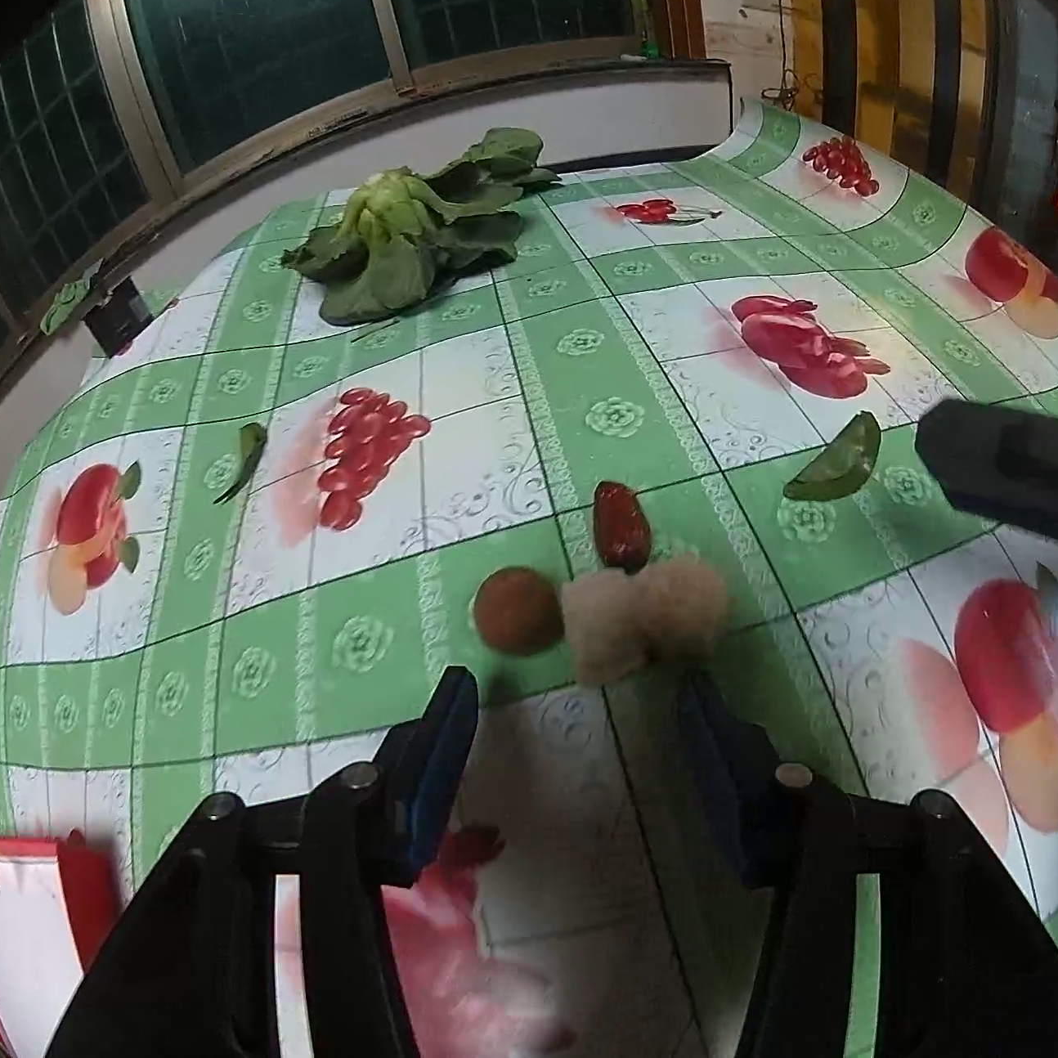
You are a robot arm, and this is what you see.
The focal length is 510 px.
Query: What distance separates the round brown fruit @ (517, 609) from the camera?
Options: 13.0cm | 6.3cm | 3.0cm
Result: 13.0cm
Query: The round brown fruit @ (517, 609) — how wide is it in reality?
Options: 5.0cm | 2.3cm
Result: 2.3cm
